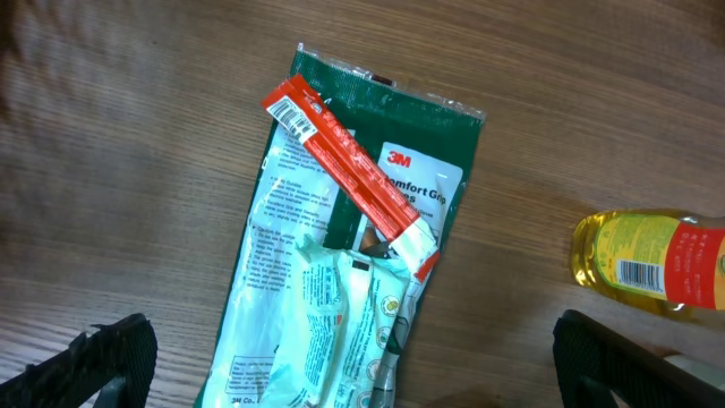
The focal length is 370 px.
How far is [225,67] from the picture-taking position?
9.84 inches

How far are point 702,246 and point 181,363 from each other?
314mm

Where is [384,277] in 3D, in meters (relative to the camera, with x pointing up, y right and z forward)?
(-0.045, 0.012, 0.228)

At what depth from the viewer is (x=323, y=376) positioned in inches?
8.18

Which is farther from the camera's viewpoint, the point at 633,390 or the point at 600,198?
the point at 600,198

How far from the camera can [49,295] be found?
0.23 m

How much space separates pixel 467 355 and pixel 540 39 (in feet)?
0.80

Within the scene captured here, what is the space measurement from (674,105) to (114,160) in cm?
42.0

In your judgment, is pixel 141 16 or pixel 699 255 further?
pixel 141 16

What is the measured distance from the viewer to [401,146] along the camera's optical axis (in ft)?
0.82

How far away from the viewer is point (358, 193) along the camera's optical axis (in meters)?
0.23

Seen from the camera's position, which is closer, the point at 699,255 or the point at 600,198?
the point at 699,255

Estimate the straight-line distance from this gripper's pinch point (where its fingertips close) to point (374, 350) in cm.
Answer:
13.0

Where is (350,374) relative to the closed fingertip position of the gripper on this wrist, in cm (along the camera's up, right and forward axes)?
(-6.5, -0.7, 11.7)

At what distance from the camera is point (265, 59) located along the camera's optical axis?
253 mm

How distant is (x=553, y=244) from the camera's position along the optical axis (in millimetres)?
277

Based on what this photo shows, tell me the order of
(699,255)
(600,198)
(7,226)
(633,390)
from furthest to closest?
(600,198) → (7,226) → (699,255) → (633,390)

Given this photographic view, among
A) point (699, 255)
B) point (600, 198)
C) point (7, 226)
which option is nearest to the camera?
point (699, 255)

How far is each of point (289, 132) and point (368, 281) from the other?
0.352ft

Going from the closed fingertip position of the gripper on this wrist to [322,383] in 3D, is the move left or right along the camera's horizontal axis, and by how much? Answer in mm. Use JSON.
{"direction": "left", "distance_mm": 23}

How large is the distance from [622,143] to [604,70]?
59 mm

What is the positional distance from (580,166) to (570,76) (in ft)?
0.23

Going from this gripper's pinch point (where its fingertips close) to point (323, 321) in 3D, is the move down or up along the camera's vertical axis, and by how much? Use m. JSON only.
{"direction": "down", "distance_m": 0.033}

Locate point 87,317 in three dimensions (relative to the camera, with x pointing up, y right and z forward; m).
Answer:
(-0.074, -0.180, 0.236)

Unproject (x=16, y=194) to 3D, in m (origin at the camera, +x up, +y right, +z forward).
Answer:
(0.006, -0.222, 0.232)

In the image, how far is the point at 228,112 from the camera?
0.818 feet

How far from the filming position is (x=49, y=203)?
9.23 inches
